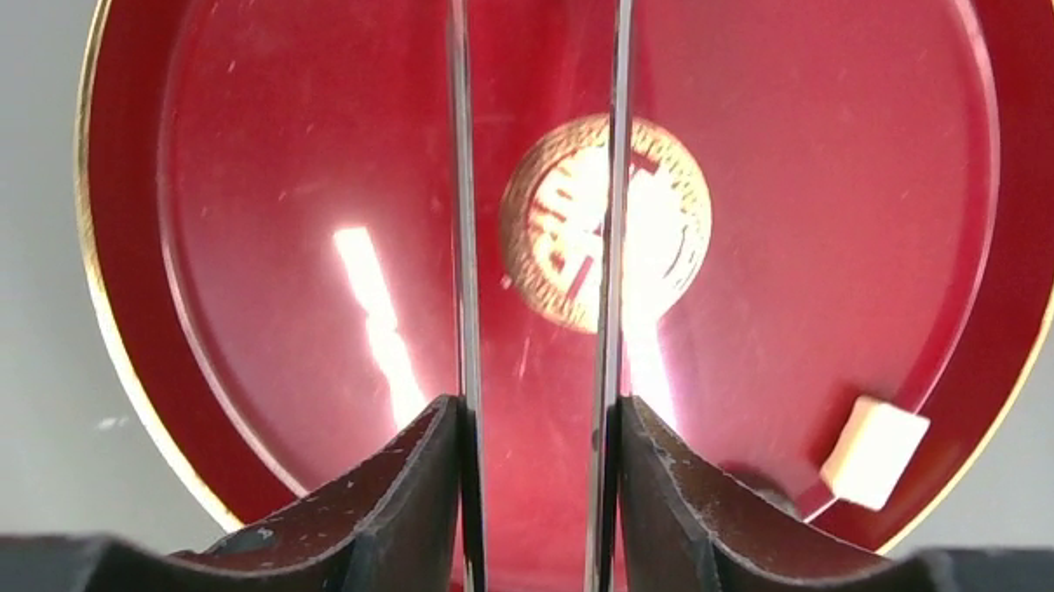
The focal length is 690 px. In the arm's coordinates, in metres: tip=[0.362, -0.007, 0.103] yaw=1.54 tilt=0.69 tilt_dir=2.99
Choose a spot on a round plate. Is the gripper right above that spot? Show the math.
Round plate: at (858, 178)
Going straight down, the gripper lands at: (519, 332)
Gap right in the image ≈ 0.116 m
Gap up in the image ≈ 0.054 m
Image right, in the arm's axes = (cos(yaw), sin(yaw)) = (cos(1.54), sin(1.54)) = (0.031, 1.000)
Image up, in the arm's axes = (-sin(yaw), cos(yaw)) = (-1.000, 0.031)
Move = gap right × image right + gap up × image up = 0.116 × (0.031, 1.000) + 0.054 × (-1.000, 0.031) = (-0.050, 0.118) m
Goal = tip + move = (0.362, -0.007) + (-0.050, 0.118) = (0.312, 0.111) m
Length of the move = √((-0.050)² + 0.118²) = 0.128 m
Lined up (within 0.02 m)? 0.128 ≥ 0.02, so no
